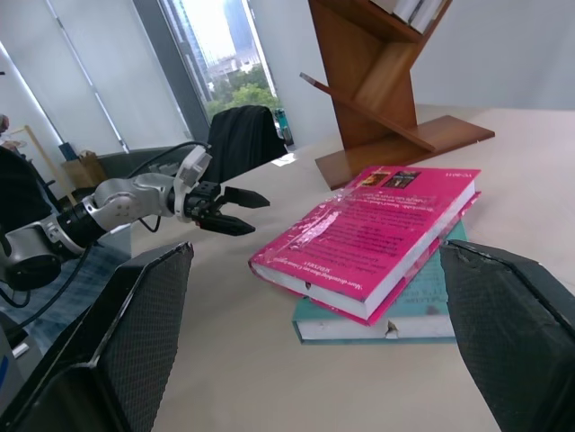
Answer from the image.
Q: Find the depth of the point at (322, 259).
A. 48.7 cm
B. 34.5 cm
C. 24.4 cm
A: B.
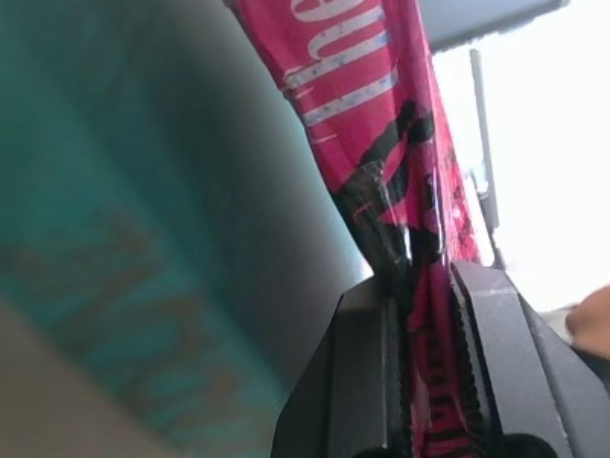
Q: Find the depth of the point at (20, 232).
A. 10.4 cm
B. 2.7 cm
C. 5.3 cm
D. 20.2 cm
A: A.
